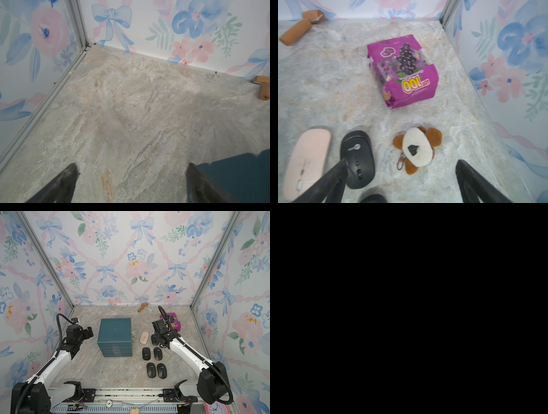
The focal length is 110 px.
### please estimate depth for the purple candy bag @ [403, 73]
[millimeters] Digits only.
261

### Could you estimate how far the plush keychain @ [416, 149] is from the camera (millimeters)? Digits only.
236

### whats closer to the camera the back black mouse @ [357, 155] or point [355, 77]
back black mouse @ [357, 155]

